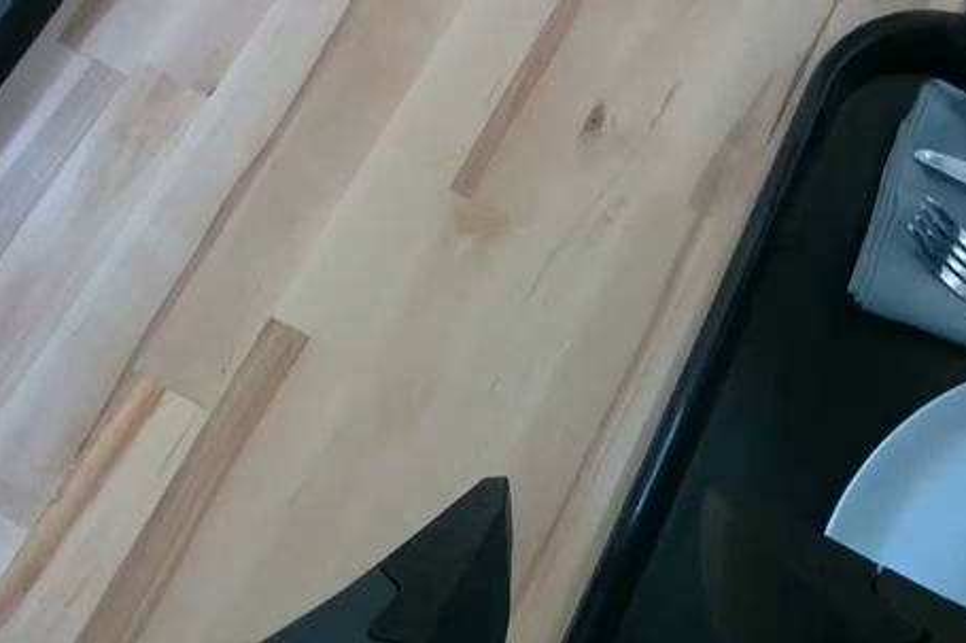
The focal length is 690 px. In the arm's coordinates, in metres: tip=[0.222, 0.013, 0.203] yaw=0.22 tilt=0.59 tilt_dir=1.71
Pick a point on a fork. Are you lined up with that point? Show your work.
Fork: pixel (964, 251)
Spot straight below the gripper: (545, 542)
Gap right in the picture ≈ 0.206 m
Gap up in the picture ≈ 0.139 m
Picture right, in the arm's axes = (cos(yaw), sin(yaw)) = (cos(0.22), sin(0.22)) = (0.976, 0.218)
Picture up, in the arm's axes = (-sin(yaw), cos(yaw)) = (-0.218, 0.976)
Move = gap right · picture right + gap up · picture up = 0.206 · (0.976, 0.218) + 0.139 · (-0.218, 0.976) = (0.171, 0.181) m
Goal = tip + move = (0.222, 0.013) + (0.171, 0.181) = (0.393, 0.194) m
Length of the move = √(0.171² + 0.181²) = 0.249 m
Lined up (within 0.02 m)? 0.249 ≥ 0.02, so no
